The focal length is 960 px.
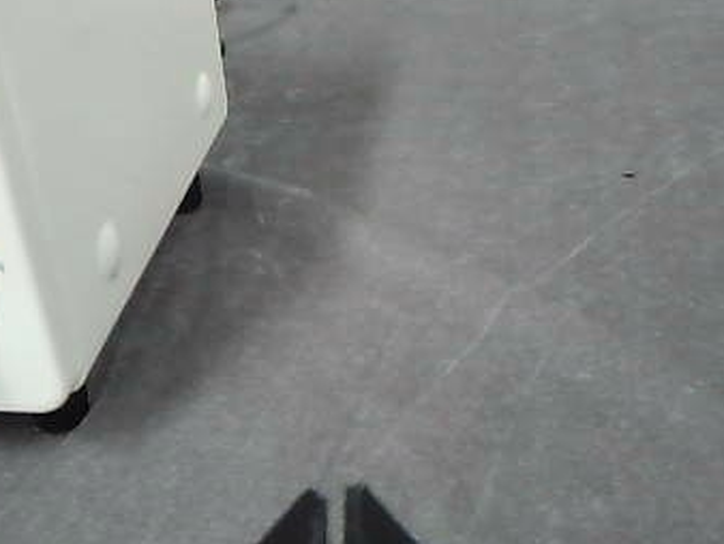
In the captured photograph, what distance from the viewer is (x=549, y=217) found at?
41.9 cm

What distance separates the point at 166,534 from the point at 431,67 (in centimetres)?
36.6

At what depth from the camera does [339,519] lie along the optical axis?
278mm

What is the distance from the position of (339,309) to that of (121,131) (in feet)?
0.353

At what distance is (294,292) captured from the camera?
0.377 m

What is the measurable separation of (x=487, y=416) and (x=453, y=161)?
183 millimetres

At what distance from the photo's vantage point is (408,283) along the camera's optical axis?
0.379m

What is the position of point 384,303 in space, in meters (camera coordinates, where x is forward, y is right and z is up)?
(0.369, 0.009, -0.012)

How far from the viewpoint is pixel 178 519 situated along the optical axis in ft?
0.914

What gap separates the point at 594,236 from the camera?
1.324 ft

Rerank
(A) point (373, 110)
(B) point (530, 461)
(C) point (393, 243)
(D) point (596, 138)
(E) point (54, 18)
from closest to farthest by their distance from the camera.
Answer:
1. (E) point (54, 18)
2. (B) point (530, 461)
3. (C) point (393, 243)
4. (D) point (596, 138)
5. (A) point (373, 110)

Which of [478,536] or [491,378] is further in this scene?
[491,378]

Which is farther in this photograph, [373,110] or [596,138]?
[373,110]

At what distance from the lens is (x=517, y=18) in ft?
2.090

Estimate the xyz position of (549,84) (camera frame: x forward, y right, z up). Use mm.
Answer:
(540, 103, 104)

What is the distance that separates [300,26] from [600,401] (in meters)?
0.396

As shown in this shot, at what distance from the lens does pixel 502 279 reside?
1.245 feet

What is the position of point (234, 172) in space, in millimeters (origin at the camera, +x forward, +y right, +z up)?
(464, -62, 48)

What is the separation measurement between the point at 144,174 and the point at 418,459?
0.134 meters

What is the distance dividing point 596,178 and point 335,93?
166 millimetres

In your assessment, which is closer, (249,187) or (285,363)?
(285,363)

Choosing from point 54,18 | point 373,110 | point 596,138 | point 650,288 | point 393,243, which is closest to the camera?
point 54,18

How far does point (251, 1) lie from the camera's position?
69.0 cm
